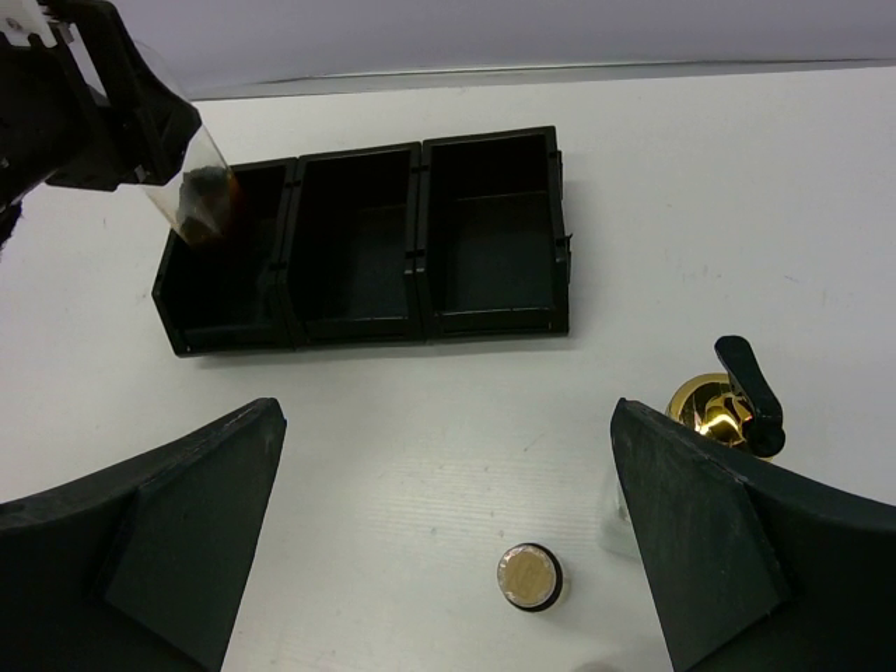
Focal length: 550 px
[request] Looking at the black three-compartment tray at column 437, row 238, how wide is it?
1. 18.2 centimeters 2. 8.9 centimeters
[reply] 1
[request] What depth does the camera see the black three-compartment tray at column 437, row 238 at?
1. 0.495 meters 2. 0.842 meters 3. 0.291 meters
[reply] 1
